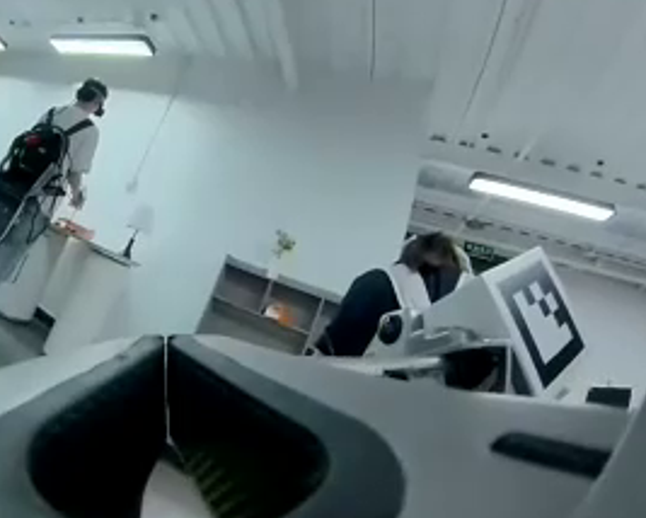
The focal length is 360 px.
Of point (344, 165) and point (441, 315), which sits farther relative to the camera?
point (344, 165)

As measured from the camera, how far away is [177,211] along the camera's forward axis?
236.8 cm

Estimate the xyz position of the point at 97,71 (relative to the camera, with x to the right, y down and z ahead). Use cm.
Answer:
(-203.0, -175.4, 268.3)

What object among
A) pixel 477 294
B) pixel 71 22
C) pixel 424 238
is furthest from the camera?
pixel 71 22

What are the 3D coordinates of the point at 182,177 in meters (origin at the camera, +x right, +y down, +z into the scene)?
(-0.963, -0.556, 2.426)

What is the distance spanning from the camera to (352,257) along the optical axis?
7.504ft

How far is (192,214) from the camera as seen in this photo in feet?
7.729

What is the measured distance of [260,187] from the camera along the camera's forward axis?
2389mm

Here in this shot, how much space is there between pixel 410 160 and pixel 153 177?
177.9cm

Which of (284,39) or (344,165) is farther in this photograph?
(344,165)

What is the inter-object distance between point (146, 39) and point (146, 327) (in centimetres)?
201.0

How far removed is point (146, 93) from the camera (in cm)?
260.1

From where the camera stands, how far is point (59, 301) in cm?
216.3

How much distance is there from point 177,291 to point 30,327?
1083 millimetres

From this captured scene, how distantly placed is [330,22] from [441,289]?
1928 mm

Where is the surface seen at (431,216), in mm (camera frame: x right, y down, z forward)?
(1267, -453, 4530)

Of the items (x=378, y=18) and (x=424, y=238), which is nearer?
(x=424, y=238)

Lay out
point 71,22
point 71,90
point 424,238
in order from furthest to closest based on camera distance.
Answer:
point 71,90, point 71,22, point 424,238

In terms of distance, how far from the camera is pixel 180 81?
2.610m

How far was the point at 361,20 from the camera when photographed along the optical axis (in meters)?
2.044

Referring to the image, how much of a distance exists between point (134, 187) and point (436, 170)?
280.8 cm

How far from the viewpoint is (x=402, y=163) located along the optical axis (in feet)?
7.954

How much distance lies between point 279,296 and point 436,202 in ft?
8.608
